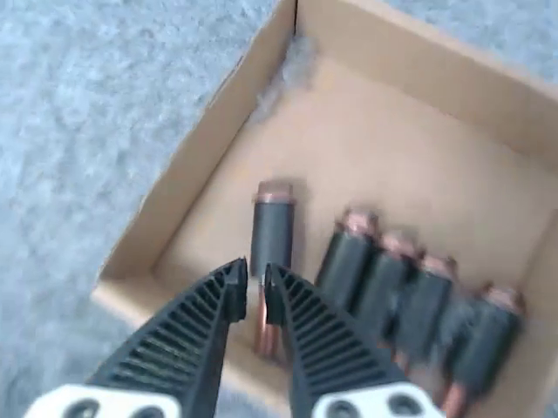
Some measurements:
Between pixel column 276, row 260 and pixel column 153, row 84, the one that comes first in depth is pixel column 276, row 260.
Measured point to point, pixel column 97, row 344 and pixel column 153, row 84 are 13.4 cm apart.
When pixel column 115, row 70 and pixel column 97, row 344 are compared by camera distance, the farther is pixel column 115, row 70.
The estimated depth of pixel column 540, row 297 from the camera is 16.6 cm.
Pixel column 276, row 260 and pixel column 540, row 297 sit about 11.3 cm from each other.
The camera is separated from pixel column 29, row 285 by 19.1 cm.
